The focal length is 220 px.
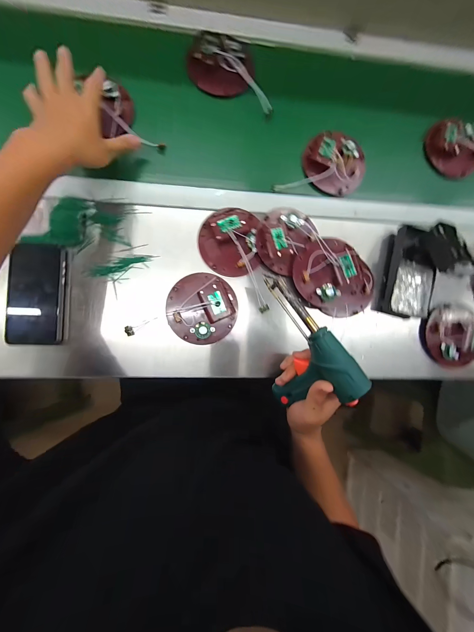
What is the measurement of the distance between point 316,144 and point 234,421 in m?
0.517

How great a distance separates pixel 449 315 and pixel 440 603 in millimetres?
855

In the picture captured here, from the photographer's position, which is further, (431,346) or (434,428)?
(434,428)

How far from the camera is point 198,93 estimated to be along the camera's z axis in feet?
1.470

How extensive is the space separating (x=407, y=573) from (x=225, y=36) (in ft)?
4.993

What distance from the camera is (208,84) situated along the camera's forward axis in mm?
431

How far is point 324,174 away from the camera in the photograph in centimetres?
41.3

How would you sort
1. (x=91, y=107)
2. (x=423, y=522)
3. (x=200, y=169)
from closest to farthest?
(x=91, y=107), (x=200, y=169), (x=423, y=522)

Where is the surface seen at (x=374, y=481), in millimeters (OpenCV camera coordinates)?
(584, 700, 949)

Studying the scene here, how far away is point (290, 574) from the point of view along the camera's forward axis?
0.924 feet

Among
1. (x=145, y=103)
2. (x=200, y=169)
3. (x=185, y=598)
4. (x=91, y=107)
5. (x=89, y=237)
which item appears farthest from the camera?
(x=200, y=169)

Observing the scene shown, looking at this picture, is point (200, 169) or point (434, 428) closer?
point (200, 169)

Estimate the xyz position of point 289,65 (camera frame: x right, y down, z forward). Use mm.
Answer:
(105, -499, 447)

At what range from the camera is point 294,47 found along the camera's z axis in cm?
43.1

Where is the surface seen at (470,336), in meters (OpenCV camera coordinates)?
(0.434, 0.037, 0.416)

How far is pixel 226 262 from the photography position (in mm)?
391

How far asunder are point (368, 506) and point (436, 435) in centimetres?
48.7

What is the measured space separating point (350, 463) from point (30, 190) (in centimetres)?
142.7

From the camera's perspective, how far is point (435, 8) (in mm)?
705

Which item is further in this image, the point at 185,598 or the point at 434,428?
the point at 434,428

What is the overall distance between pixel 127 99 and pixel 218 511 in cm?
68.5

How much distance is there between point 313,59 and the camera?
0.437 metres

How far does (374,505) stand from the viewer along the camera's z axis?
0.923 m
